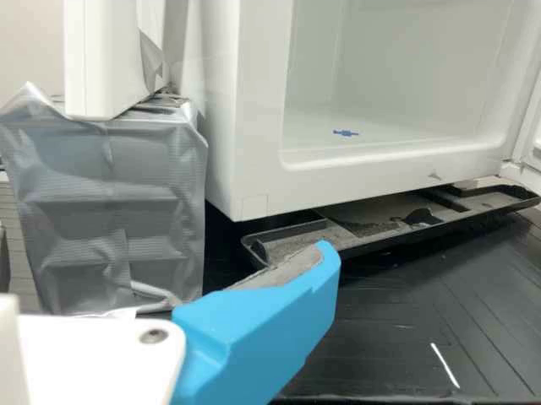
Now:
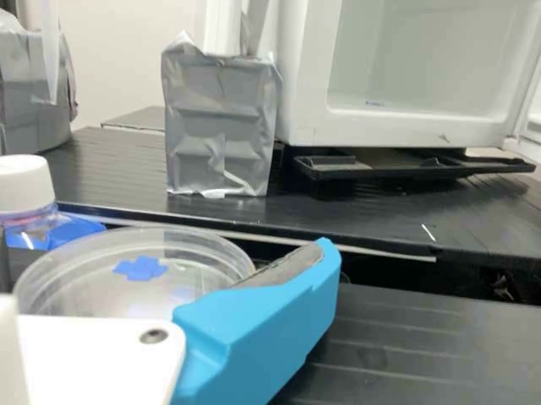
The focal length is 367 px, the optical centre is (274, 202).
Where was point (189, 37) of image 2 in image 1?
[39, 91]
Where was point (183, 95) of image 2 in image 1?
[43, 182]
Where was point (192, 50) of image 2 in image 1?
[45, 112]
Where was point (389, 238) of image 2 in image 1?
[390, 393]
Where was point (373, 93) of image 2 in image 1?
[339, 103]
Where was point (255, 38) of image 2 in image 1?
[177, 60]
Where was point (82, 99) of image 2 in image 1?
hidden
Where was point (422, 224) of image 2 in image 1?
[430, 339]
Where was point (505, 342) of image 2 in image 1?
out of view
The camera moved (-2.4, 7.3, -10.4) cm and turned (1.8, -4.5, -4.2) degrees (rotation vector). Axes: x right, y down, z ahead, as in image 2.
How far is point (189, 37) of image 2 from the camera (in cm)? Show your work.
In image 1: (39, 91)
Lens distortion: small
With the camera's turn undone = (39, 91) rotated by (-1.8, 4.5, 4.2) degrees = (87, 93)
Parallax in x = 87 - 189 = -102 px
Pixels from centre = 87 - 274 = -187 px
Depth = (focal length * move right - pixels from centre * move ahead) / parallax = (367 * (-2.4) - (-187) * (-10.4)) / (-102) = (-880.8 - 1944.8) / (-102) = -2825.6 / (-102) = 27.7 cm
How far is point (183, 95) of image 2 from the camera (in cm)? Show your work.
In image 1: (43, 182)
Lens distortion: small
With the camera's turn undone = (43, 182) rotated by (-1.8, 4.5, 4.2) degrees = (83, 179)
Parallax in x = 83 - 183 = -100 px
Pixels from centre = 83 - 274 = -191 px
Depth = (focal length * move right - pixels from centre * move ahead) / parallax = (367 * (-2.4) - (-191) * (-10.4)) / (-100) = (-880.8 - 1986.4) / (-100) = -2867.2 / (-100) = 28.7 cm
